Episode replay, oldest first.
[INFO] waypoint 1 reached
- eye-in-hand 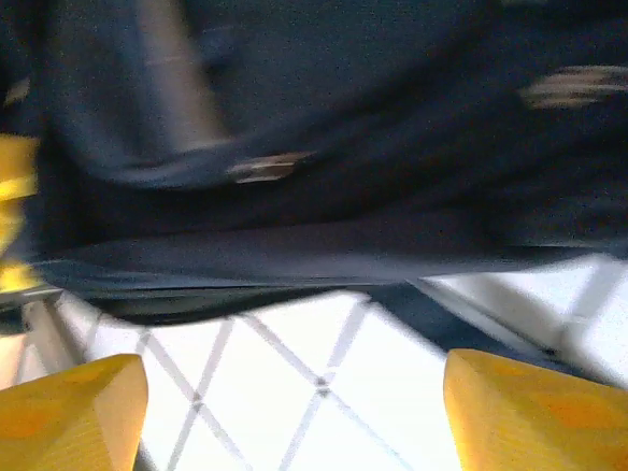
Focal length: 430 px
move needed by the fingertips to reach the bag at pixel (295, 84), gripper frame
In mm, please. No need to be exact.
right by 1 millimetre, up by 49 millimetres, forward by 78 millimetres
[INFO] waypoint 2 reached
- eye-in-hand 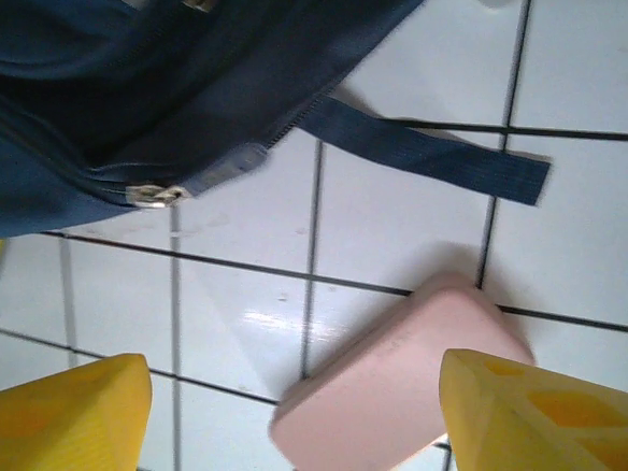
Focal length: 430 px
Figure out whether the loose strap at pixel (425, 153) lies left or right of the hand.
right
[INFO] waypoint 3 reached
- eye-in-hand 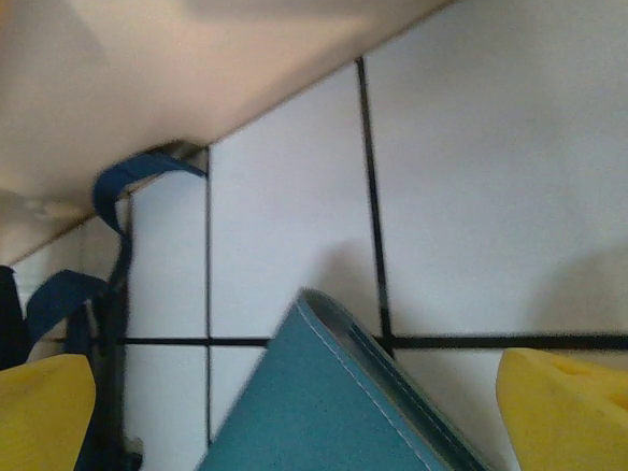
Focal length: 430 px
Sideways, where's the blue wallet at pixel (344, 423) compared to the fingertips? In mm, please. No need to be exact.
right by 14 millimetres
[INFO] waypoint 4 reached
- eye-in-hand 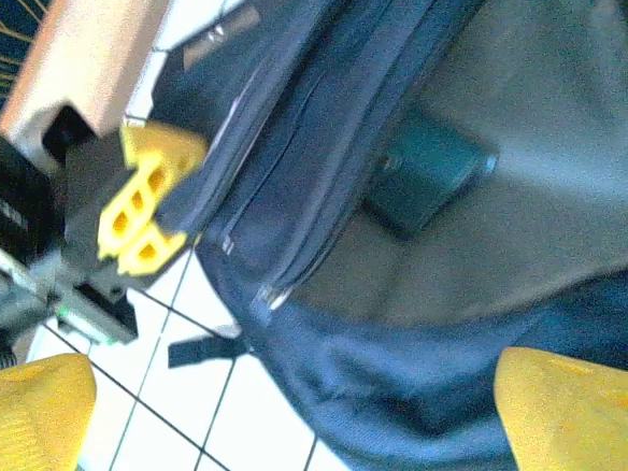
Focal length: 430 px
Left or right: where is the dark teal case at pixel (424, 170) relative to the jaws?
right
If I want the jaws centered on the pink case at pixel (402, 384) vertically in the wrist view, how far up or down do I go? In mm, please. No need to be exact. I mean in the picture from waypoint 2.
down by 121 millimetres
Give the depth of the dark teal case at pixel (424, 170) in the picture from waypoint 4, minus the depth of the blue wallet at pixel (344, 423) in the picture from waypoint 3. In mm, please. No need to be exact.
142 millimetres
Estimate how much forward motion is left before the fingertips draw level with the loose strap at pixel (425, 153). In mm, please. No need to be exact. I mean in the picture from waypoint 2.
roughly 159 millimetres
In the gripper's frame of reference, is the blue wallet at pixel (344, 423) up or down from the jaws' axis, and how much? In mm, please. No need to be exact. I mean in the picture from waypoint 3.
down by 28 millimetres
